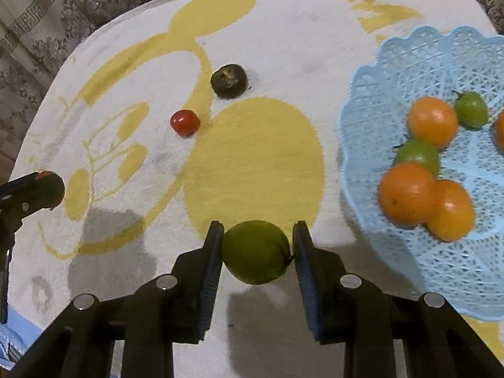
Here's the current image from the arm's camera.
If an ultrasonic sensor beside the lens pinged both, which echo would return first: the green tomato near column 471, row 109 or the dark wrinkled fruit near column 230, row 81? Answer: The green tomato
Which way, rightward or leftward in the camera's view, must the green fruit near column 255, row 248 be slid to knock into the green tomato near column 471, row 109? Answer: Rightward
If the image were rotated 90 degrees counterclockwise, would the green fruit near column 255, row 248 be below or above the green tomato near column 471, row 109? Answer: Below
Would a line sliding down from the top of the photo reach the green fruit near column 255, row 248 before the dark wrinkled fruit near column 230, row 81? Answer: No
